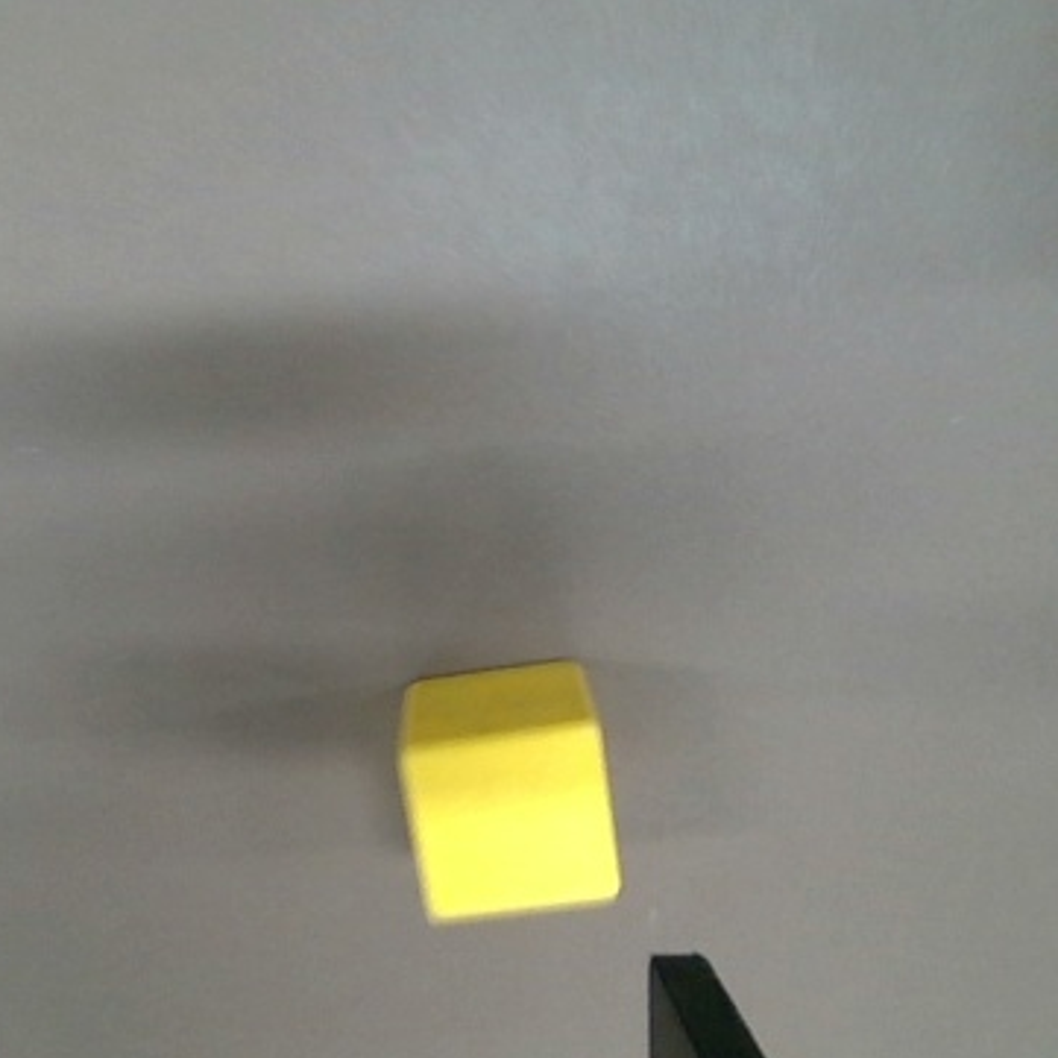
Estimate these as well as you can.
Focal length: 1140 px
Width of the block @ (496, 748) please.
0.048 m
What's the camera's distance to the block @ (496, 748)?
0.269 m
